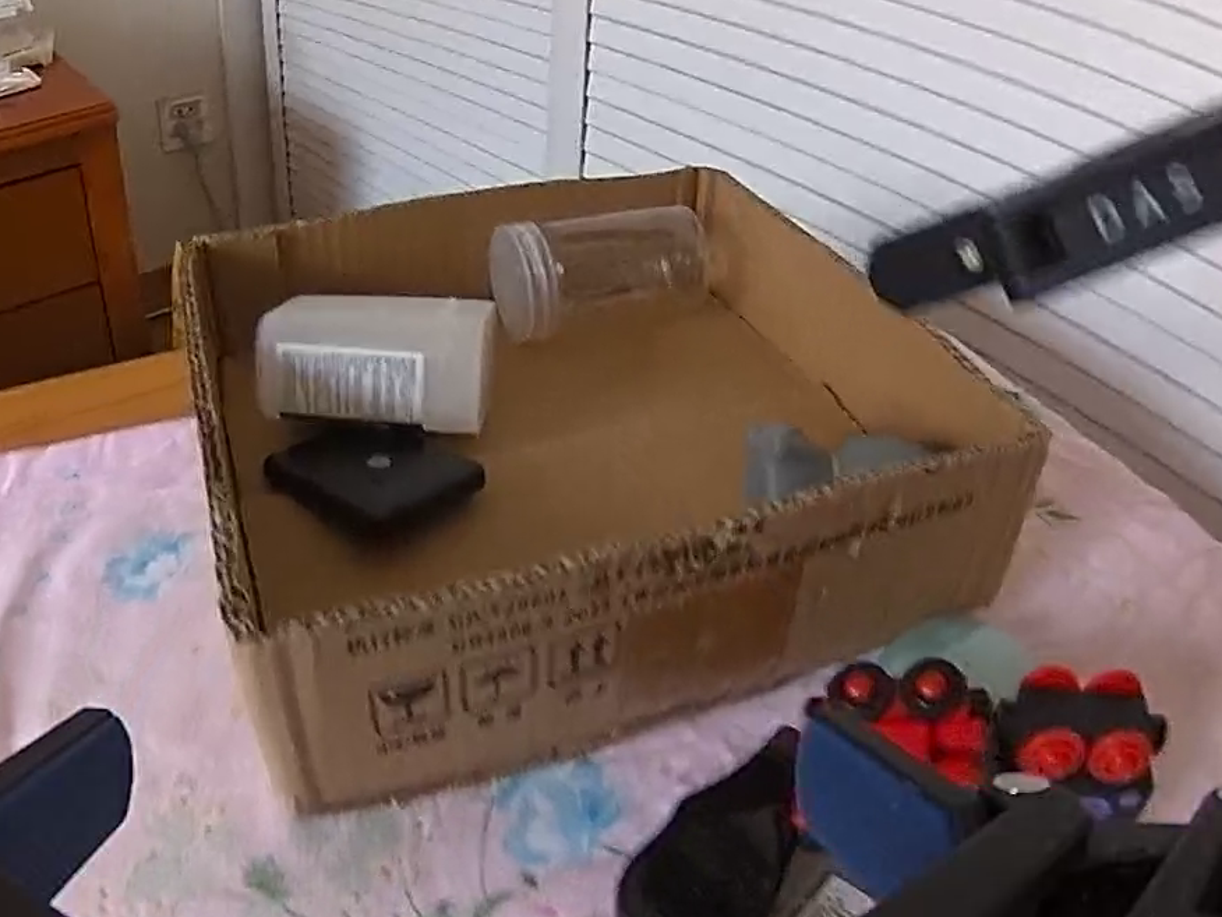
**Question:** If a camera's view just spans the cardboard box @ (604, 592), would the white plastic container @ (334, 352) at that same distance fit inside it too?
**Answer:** yes

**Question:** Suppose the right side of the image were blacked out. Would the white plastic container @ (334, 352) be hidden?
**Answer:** no

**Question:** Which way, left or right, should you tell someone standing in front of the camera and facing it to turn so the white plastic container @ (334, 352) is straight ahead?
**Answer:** right

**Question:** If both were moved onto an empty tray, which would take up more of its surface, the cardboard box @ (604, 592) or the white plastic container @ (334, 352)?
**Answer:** the cardboard box

